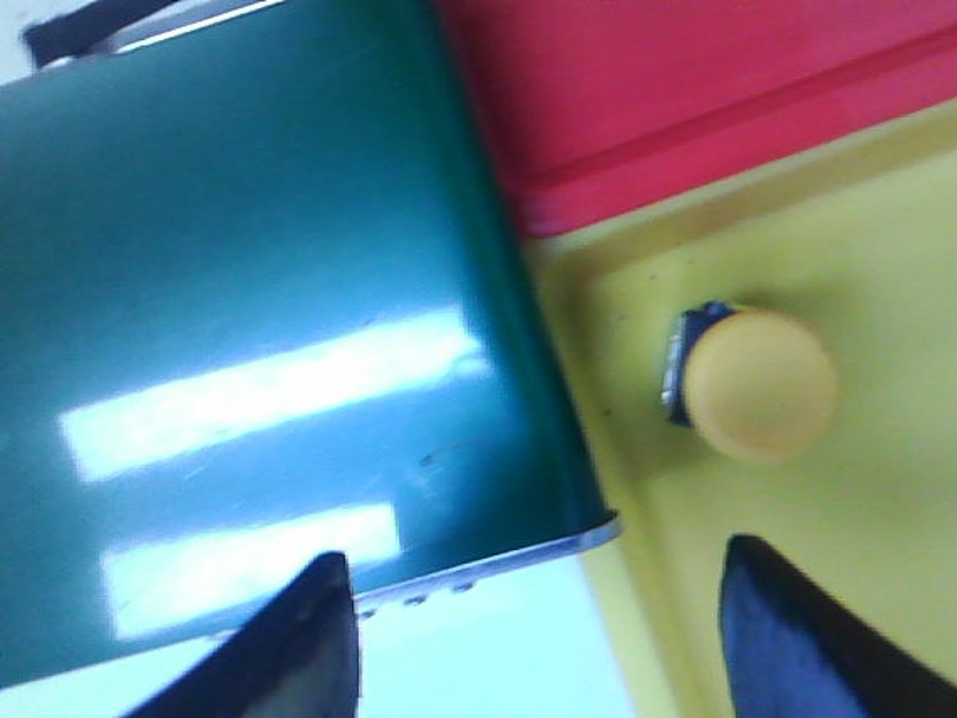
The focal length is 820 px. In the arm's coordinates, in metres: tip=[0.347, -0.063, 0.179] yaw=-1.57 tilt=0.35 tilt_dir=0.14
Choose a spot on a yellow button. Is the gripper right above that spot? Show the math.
Yellow button: at (761, 376)
Going straight down, the gripper lands at: (566, 503)
Offset right in the picture ≈ 0.048 m
Offset up in the picture ≈ 0.032 m
Picture right, in the arm's axes = (cos(yaw), sin(yaw)) = (cos(-1.57), sin(-1.57)) = (0.001, -1.000)
Picture up, in the arm's axes = (-sin(yaw), cos(yaw)) = (1.000, 0.001)
Move = offset right × picture right + offset up × picture up = 0.048 × (0.001, -1.000) + 0.032 × (1.000, 0.001) = (0.032, -0.048) m
Target = tip + move = (0.347, -0.063) + (0.032, -0.048) = (0.379, -0.111) m
Length of the move = √(0.032² + (-0.048)²) = 0.058 m
Lined up (within 0.02 m)? 0.058 ≥ 0.02, so no
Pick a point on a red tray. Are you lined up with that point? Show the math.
Red tray: at (620, 104)
Going straight down, the gripper lands at: (566, 503)
Offset right in the picture ≈ 0.019 m
Offset up in the picture ≈ 0.121 m
Picture right, in the arm's axes = (cos(yaw), sin(yaw)) = (cos(-1.57), sin(-1.57)) = (0.001, -1.000)
Picture up, in the arm's axes = (-sin(yaw), cos(yaw)) = (1.000, 0.001)
Move = offset right × picture right + offset up × picture up = 0.019 × (0.001, -1.000) + 0.121 × (1.000, 0.001) = (0.121, -0.019) m
Target = tip + move = (0.347, -0.063) + (0.121, -0.019) = (0.468, -0.082) m
Length of the move = √(0.121² + (-0.019)²) = 0.122 m
Lined up (within 0.02 m)? 0.122 ≥ 0.02, so no
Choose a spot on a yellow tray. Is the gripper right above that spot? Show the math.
Yellow tray: at (914, 235)
Going straight down, the gripper lands at: (566, 503)
Offset right in the picture ≈ 0.114 m
Offset up in the picture ≈ 0.077 m
Picture right, in the arm's axes = (cos(yaw), sin(yaw)) = (cos(-1.57), sin(-1.57)) = (0.001, -1.000)
Picture up, in the arm's axes = (-sin(yaw), cos(yaw)) = (1.000, 0.001)
Move = offset right × picture right + offset up × picture up = 0.114 × (0.001, -1.000) + 0.077 × (1.000, 0.001) = (0.077, -0.114) m
Target = tip + move = (0.347, -0.063) + (0.077, -0.114) = (0.424, -0.177) m
Length of the move = √(0.077² + (-0.114)²) = 0.138 m
Lined up (within 0.02 m)? 0.138 ≥ 0.02, so no
